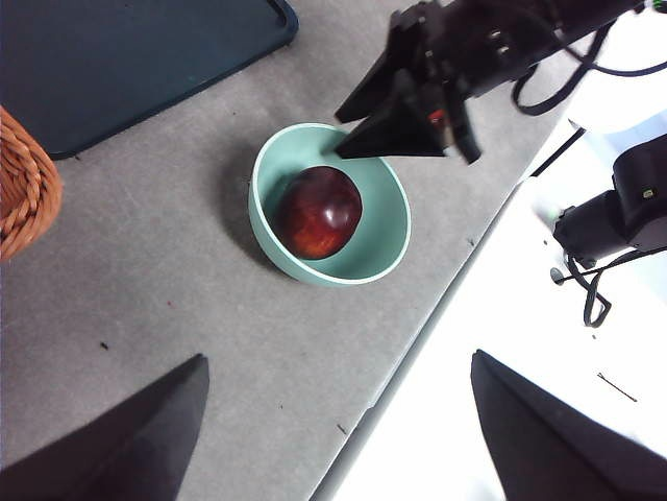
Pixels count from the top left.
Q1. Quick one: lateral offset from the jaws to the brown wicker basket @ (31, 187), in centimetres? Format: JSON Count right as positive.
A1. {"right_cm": -14.8}

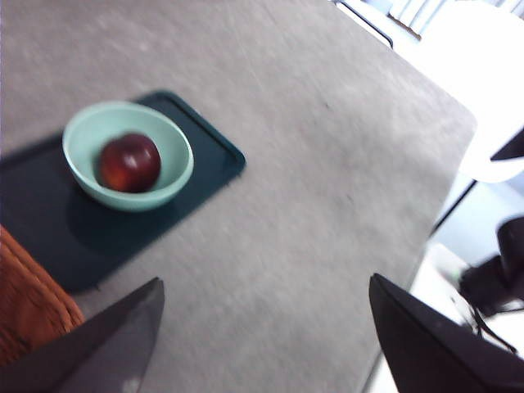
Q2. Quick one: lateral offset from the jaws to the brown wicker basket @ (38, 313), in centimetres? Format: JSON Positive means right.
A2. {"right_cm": -17.0}

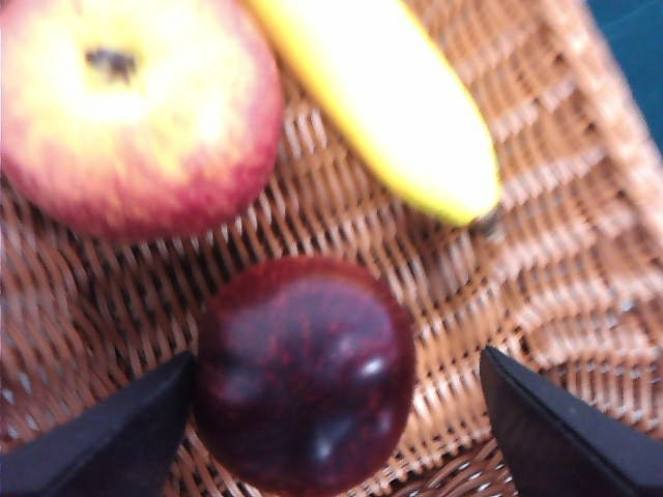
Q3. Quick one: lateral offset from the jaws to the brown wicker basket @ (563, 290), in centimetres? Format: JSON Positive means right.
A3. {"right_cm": 7.1}

